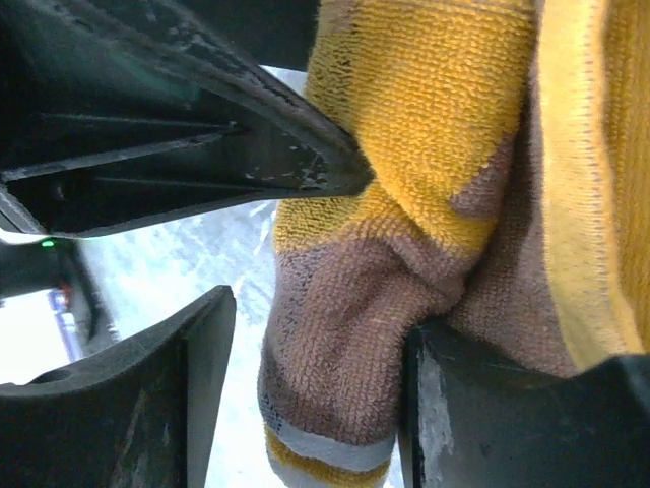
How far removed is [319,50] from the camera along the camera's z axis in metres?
0.108

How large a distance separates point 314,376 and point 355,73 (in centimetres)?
7.3

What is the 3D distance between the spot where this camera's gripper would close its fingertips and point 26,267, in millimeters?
409

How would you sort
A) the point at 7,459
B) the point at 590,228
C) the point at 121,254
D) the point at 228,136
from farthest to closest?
1. the point at 121,254
2. the point at 228,136
3. the point at 590,228
4. the point at 7,459

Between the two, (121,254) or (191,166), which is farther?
(121,254)

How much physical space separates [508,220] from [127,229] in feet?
0.300

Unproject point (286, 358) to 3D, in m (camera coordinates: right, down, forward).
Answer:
(-0.010, 0.029, 0.113)

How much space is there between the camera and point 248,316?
0.764 ft

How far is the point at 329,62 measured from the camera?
106mm

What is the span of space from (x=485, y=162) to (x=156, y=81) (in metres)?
0.068

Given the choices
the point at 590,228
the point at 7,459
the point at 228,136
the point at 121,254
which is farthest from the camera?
the point at 121,254

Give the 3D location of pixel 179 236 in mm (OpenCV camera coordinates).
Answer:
(-91, -5, 276)

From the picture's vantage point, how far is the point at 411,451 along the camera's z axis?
0.333 feet

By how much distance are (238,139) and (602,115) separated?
7.1 centimetres

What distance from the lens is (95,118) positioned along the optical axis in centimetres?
9.3

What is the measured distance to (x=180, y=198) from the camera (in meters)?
0.111

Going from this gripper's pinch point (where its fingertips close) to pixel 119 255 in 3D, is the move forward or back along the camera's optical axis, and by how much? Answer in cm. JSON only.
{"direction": "forward", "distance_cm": 21.5}

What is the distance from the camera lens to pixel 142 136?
0.304 feet

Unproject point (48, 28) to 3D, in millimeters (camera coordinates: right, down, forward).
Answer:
(-48, -37, 76)

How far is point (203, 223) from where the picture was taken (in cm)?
25.0

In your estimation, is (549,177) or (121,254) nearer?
(549,177)

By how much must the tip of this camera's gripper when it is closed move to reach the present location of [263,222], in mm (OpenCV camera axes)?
(-23, -28, 58)

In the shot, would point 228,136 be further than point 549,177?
Yes

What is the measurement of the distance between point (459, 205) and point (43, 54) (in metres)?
0.087

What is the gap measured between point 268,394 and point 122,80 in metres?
0.082

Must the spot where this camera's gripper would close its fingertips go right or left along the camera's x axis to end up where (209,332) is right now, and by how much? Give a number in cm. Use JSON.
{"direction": "left", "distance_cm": 2.6}

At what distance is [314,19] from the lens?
127 mm
